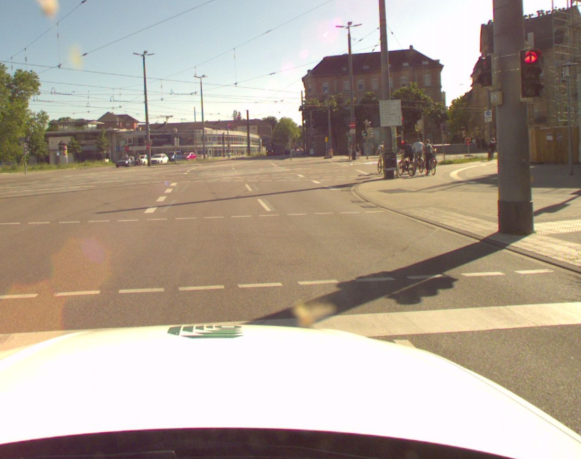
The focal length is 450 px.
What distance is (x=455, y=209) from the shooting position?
12110mm

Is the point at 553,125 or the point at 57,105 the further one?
the point at 553,125

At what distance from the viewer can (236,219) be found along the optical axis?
424 inches

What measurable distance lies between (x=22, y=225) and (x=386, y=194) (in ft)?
37.1

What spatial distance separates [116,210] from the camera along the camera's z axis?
12196mm

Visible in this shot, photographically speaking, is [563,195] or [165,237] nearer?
[165,237]

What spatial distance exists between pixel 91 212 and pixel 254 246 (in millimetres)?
6416

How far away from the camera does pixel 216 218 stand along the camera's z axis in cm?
1079

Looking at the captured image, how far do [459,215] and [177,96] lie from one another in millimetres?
24170

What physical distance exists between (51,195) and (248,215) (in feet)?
31.2

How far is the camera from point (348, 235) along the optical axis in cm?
878

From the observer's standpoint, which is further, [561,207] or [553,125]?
[553,125]

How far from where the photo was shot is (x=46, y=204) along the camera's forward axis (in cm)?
1361

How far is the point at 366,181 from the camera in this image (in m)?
21.8

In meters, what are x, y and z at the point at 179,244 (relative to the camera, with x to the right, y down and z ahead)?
(-1.95, 0.28, 7.77)

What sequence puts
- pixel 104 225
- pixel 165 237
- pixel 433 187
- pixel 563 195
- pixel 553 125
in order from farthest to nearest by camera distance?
1. pixel 553 125
2. pixel 433 187
3. pixel 563 195
4. pixel 104 225
5. pixel 165 237

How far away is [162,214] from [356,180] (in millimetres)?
12948

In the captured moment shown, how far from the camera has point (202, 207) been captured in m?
12.7

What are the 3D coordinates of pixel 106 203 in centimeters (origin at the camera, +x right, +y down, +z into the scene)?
(-602, -76, 1400)

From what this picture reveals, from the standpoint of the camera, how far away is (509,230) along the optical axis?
354 inches

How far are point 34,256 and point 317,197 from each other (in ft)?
33.9

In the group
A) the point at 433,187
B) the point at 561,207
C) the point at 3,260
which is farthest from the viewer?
the point at 433,187

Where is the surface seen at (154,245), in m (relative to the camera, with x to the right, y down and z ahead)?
(-2.32, 0.29, 7.52)
